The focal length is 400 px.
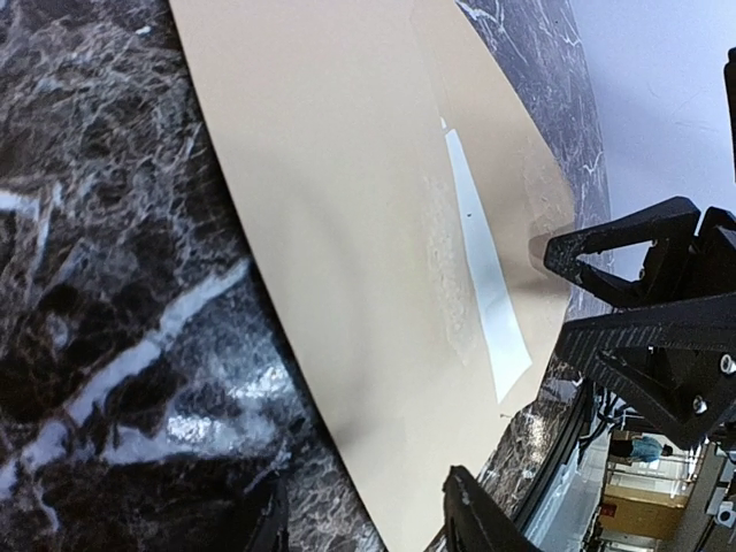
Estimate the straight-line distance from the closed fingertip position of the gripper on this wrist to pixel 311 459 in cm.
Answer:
1.9

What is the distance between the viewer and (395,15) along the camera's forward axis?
123 millimetres

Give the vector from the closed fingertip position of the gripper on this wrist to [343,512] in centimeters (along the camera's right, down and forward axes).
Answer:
(-0.7, 2.2, 2.0)

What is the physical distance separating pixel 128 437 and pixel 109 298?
1.13 inches

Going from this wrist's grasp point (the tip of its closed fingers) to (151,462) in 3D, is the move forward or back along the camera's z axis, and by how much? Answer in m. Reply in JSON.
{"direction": "back", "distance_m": 0.022}

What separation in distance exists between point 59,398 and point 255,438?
4.8cm

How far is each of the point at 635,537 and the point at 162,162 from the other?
6438 mm

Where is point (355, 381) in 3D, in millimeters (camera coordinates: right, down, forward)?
(-1, 30, 113)

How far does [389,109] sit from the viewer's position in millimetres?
120

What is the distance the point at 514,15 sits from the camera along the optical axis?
231 millimetres

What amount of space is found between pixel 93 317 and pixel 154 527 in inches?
1.94

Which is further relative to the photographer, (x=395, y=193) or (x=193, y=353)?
(x=395, y=193)

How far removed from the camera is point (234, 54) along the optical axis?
0.266 feet

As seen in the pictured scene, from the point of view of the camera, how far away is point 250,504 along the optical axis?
0.07 m

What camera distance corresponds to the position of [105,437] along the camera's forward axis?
63mm

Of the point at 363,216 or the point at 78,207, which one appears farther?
the point at 363,216

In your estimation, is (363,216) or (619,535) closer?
(363,216)

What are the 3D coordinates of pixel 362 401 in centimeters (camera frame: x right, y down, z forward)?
(0.1, 3.7, 11.5)

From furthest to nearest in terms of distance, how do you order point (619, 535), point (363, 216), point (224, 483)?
1. point (619, 535)
2. point (363, 216)
3. point (224, 483)

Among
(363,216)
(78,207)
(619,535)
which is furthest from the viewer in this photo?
(619,535)

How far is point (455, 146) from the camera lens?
14.9cm

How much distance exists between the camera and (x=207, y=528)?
79mm

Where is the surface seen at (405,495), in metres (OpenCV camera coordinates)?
(0.018, 0.082, 0.133)

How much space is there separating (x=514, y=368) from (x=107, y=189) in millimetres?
200

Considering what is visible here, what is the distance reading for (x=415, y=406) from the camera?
134 millimetres

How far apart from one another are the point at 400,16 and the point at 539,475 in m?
0.33

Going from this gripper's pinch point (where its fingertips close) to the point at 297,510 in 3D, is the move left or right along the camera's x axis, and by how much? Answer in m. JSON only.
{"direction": "left", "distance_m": 0.020}
